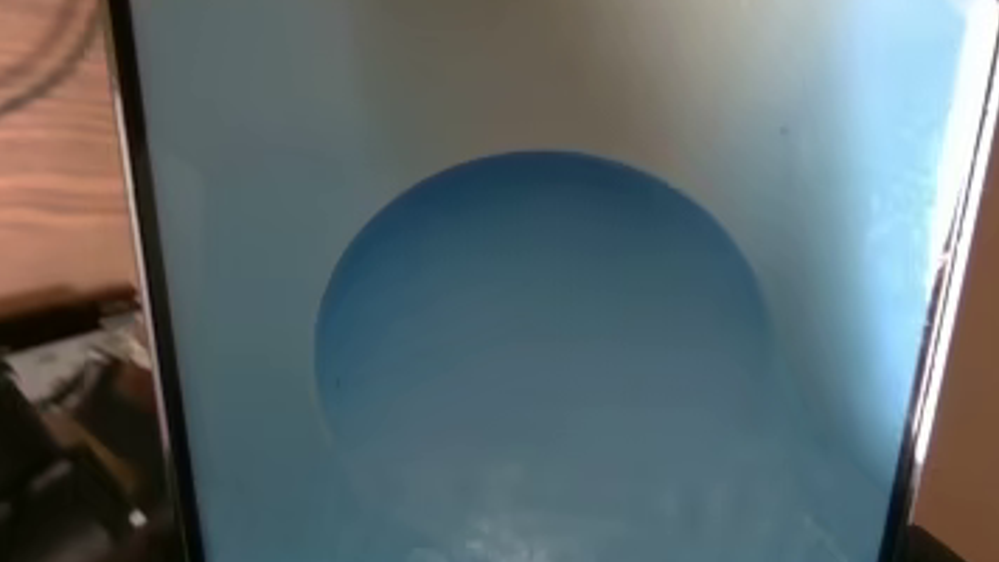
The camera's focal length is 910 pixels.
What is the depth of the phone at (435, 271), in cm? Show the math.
True size ≈ 7.1 cm
Edges: (144, 271), (961, 271)
Apparent size = 961 − 144 = 817 px
Depth = focal length × true size ÷ apparent size = 910 × 7.1 ÷ 817 = 7.9 cm
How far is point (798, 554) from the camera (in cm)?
8.8
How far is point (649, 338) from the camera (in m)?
0.081
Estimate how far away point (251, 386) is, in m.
0.084
